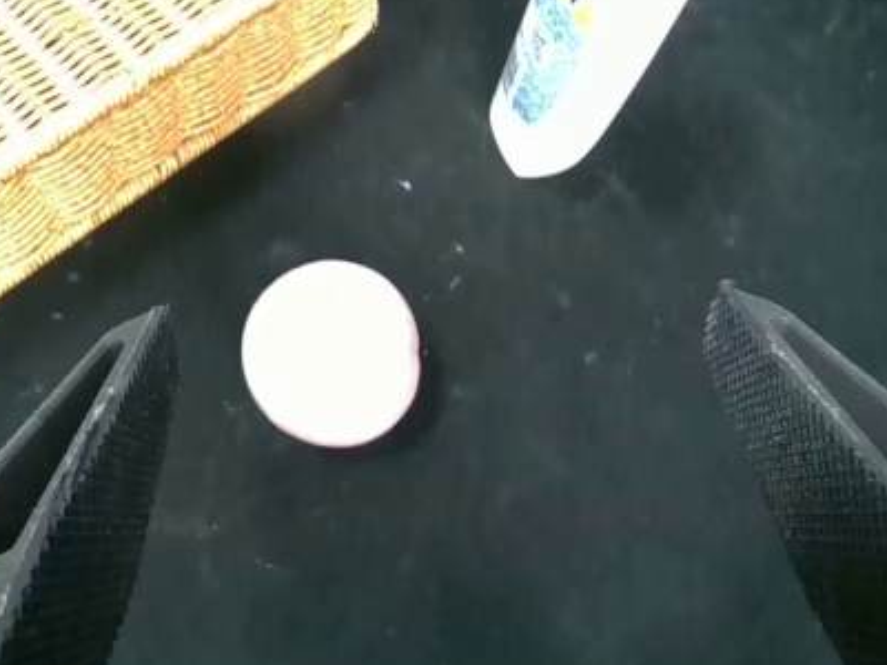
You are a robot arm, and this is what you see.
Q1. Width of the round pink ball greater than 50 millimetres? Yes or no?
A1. yes

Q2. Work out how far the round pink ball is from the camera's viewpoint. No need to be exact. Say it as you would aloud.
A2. two hundred fifty-six millimetres

